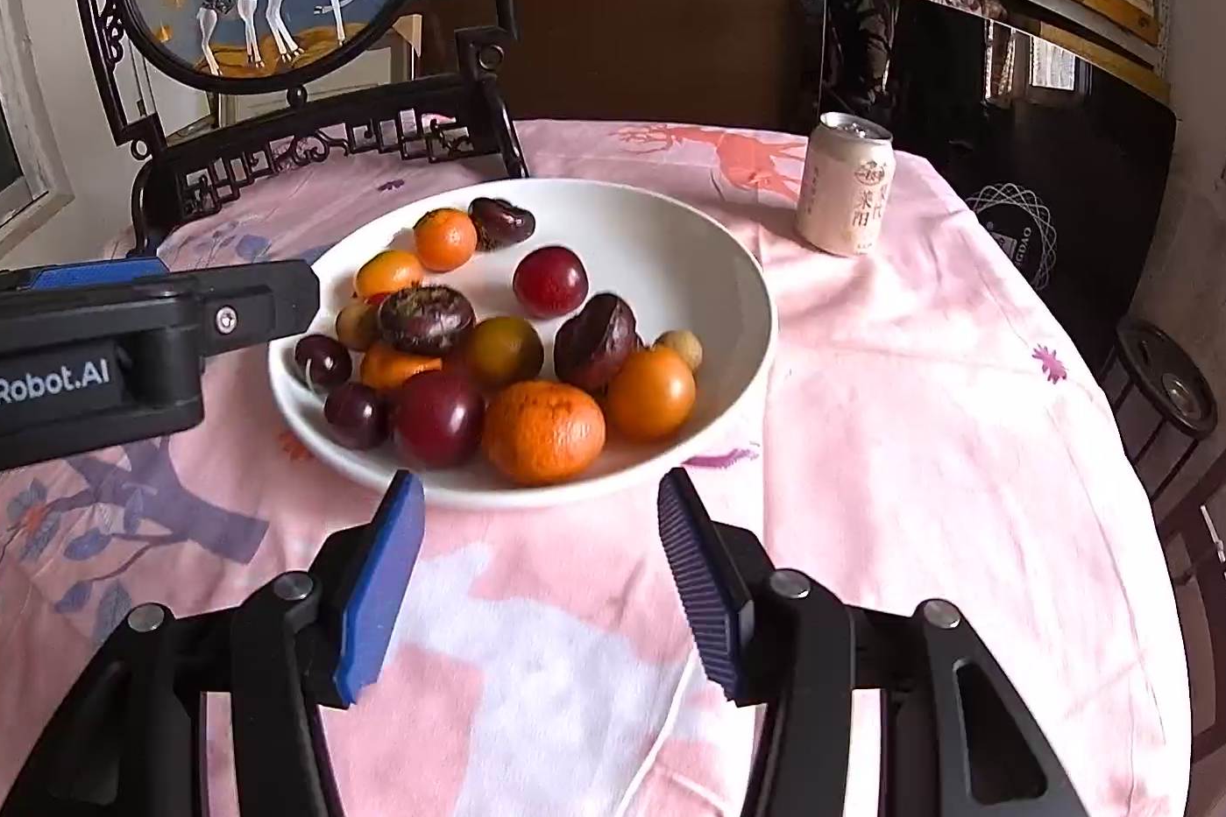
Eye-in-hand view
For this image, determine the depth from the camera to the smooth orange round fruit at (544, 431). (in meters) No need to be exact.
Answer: About 0.18 meters from the camera.
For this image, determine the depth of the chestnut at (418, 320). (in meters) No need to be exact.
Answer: About 0.22 meters from the camera.
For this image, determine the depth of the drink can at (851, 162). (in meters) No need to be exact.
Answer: About 0.29 meters from the camera.
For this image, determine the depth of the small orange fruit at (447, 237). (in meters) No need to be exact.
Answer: About 0.31 meters from the camera.
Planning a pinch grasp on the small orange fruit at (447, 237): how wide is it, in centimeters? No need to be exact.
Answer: I'd put it at 4 centimeters.
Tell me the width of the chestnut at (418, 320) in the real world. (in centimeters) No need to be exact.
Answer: The chestnut at (418, 320): about 4 centimeters.
